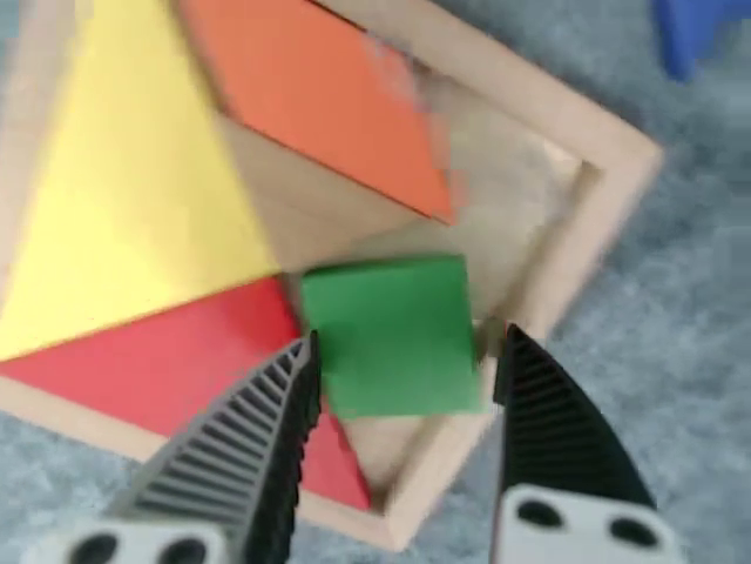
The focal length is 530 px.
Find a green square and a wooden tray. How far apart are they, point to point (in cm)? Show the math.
Green square: at (392, 357), depth ~ 12.0 cm
Wooden tray: at (563, 118), depth ~ 10.6 cm
Offset across the image ~ 6.0 cm
Depth offset = 12.0 - 10.6 = 1.4 cm
Distance = sqrt(offset across the image**2 + depth offset**2) = sqrt(6.0**2 + 1.4**2) = 6.2 cm
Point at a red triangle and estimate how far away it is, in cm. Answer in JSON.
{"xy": [164, 353], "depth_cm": 12.2}
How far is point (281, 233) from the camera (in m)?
0.113
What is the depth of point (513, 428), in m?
0.092
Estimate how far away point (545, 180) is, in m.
0.116
